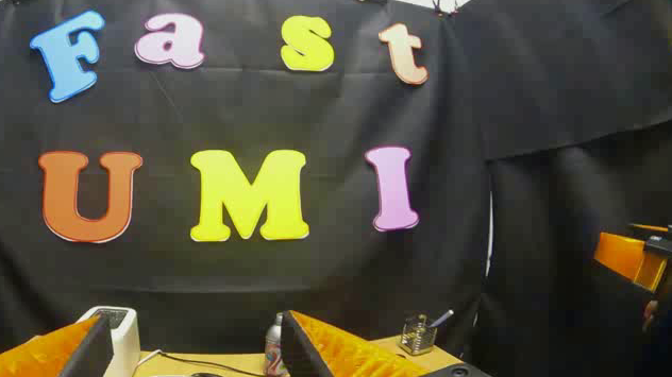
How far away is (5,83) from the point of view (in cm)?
64.1

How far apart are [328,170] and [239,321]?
0.572 m

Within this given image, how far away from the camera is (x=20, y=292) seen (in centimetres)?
61.4

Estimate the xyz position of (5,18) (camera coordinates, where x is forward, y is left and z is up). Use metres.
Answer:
(0.631, 1.104, 0.727)

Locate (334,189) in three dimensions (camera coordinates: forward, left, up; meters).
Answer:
(1.042, 0.004, -0.004)

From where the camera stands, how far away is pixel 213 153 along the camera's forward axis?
0.925m

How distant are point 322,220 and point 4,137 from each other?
103.0cm

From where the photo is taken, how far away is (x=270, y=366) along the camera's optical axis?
2.173 ft

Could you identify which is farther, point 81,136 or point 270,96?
point 270,96

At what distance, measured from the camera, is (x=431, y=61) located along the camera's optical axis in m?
1.176

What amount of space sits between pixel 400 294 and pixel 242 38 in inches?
42.70

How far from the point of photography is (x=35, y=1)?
69.6cm

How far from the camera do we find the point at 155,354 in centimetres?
68.9

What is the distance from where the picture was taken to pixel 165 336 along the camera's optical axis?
2.612 ft

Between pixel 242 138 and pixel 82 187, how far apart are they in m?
0.506

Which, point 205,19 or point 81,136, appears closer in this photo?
point 81,136
